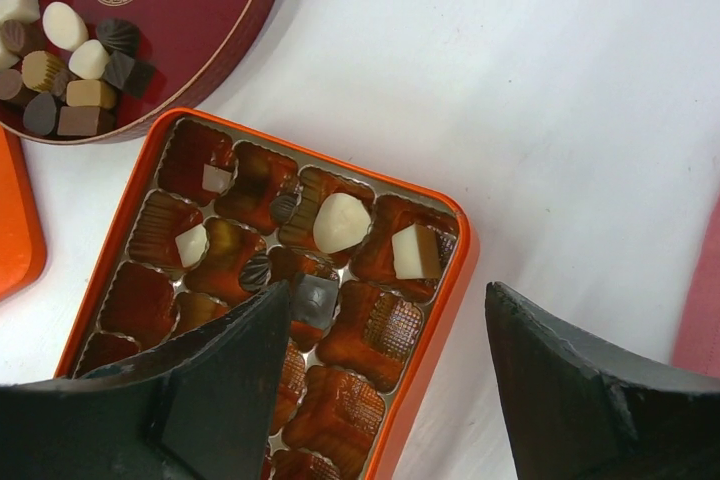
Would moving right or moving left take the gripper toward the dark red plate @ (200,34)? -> left
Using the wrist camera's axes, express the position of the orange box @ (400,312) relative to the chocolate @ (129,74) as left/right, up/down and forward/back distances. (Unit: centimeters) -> right: 18.4 centimetres, down: 15.2 centimetres and back: 6.6 centimetres
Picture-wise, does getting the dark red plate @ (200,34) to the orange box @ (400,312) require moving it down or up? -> down
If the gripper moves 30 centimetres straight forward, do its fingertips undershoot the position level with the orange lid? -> no
